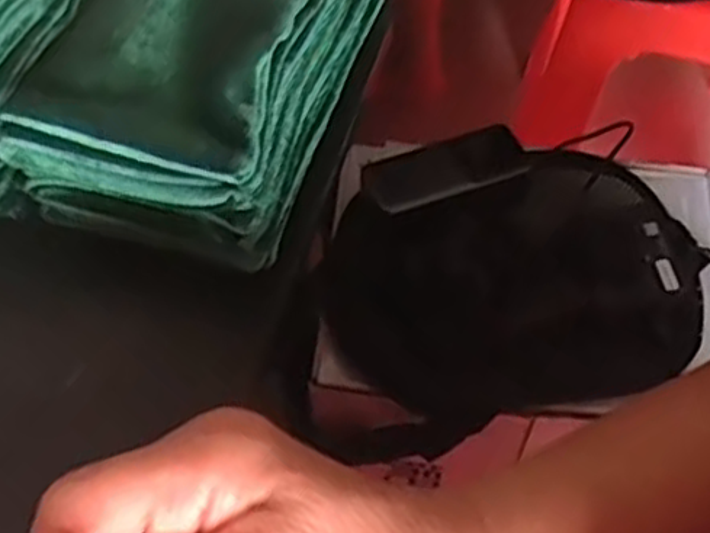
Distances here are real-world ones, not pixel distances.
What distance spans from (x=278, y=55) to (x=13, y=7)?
104 mm

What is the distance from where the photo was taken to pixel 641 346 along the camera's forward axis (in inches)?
25.87

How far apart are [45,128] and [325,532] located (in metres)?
0.189

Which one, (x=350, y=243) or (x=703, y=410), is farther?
(x=350, y=243)

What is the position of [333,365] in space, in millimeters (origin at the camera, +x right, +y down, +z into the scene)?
(-15, 70, 669)

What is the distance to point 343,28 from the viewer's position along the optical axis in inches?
16.19

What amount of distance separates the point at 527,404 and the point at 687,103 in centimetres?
92.8

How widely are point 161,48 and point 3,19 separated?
0.200 feet

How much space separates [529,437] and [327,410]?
0.478 feet

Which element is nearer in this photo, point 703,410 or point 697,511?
point 697,511

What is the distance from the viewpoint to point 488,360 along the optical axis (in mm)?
651

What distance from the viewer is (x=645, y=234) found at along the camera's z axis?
0.674 metres

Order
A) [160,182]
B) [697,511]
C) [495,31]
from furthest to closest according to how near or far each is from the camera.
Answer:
[495,31] > [160,182] > [697,511]

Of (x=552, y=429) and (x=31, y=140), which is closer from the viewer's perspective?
(x=31, y=140)

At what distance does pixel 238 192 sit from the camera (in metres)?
0.337

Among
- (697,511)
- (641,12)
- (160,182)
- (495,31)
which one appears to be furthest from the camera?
(495,31)

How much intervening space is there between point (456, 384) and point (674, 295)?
174 mm

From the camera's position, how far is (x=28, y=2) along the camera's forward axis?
0.375 meters

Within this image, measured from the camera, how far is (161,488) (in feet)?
0.805

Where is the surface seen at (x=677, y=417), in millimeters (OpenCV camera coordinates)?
(121, 56, 343)

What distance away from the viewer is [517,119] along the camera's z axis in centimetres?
156.5

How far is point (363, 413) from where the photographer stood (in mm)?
672

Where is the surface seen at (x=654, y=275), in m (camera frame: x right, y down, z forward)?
(0.219, 0.006, 0.667)
